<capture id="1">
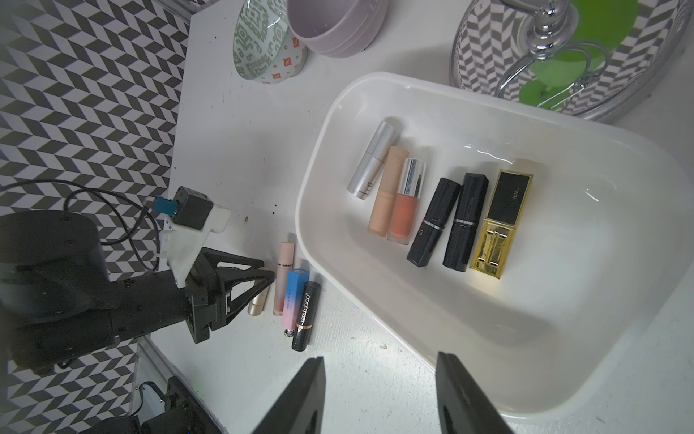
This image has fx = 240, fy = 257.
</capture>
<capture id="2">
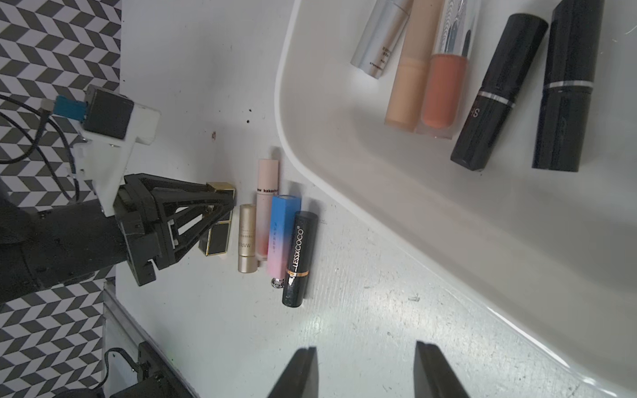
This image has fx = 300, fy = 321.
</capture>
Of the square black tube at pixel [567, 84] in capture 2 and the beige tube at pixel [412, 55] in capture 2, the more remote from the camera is the beige tube.
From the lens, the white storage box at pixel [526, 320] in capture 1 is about 19 cm away.
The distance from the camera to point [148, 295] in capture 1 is 25 cm.
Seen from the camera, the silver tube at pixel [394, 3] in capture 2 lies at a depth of 18 cm.
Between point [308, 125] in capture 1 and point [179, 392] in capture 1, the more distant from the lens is point [179, 392] in capture 1.
